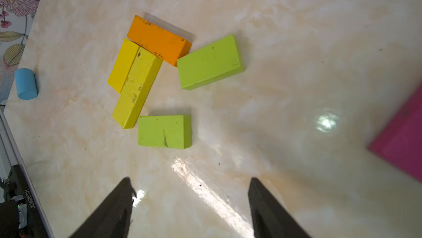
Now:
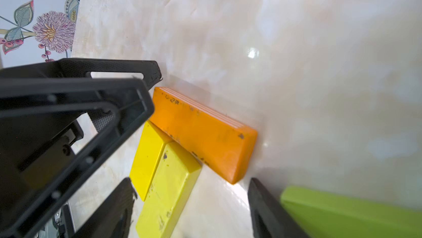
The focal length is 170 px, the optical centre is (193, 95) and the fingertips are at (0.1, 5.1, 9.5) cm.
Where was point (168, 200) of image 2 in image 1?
[140, 79]
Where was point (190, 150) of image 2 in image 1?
[153, 52]
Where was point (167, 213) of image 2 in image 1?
[139, 88]
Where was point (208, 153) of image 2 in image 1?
[164, 51]
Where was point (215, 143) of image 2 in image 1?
[168, 45]
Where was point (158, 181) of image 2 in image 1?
[133, 72]
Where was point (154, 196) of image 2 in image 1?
[129, 84]
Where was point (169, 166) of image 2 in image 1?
[142, 59]
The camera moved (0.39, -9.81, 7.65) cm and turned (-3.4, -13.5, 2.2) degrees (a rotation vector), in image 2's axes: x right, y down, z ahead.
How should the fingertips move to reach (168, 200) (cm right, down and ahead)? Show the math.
In image 1: (140, 79)
Lens distortion: small
Without the rotation = (140, 79) rotated by (3.4, 13.5, -2.2) degrees = (181, 71)
Disparity in y = 71 − 200 = -129 px
Pixels from centre = 71 − 95 = -24 px
Depth = (focal length × move down − pixels from centre × move ahead) / disparity = (170 × (-9.81) − (-24) × 7.65) / (-129) = (-1667.7 − (-183.6)) / (-129) = -1484.1 / (-129) = 11.5 cm
Right of the camera ≈ -1.7 cm
Down from the camera ≈ 6.6 cm
Offset = (right, down, depth) − fingertips = (-1.7, 6.6, 11.5) − (0.1, 5.1, 9.5) = (-1.8, 1.5, 2.0) cm
Between the fingers? no
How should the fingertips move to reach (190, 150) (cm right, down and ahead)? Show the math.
In image 1: (153, 52)
Lens distortion: small
Without the rotation = (153, 52) rotated by (3.4, 13.5, -2.2) degrees = (192, 43)
Disparity in y = 43 − 150 = -107 px
Pixels from centre = 43 − 95 = -52 px
Depth = (focal length × move down − pixels from centre × move ahead) / disparity = (170 × (-9.81) − (-52) × 7.65) / (-107) = (-1667.7 − (-397.8)) / (-107) = -1269.9 / (-107) = 11.9 cm
Right of the camera ≈ -0.2 cm
Down from the camera ≈ 3.6 cm
Offset = (right, down, depth) − fingertips = (-0.2, 3.6, 11.9) − (0.1, 5.1, 9.5) = (-0.3, -1.5, 2.4) cm
Between the fingers? no
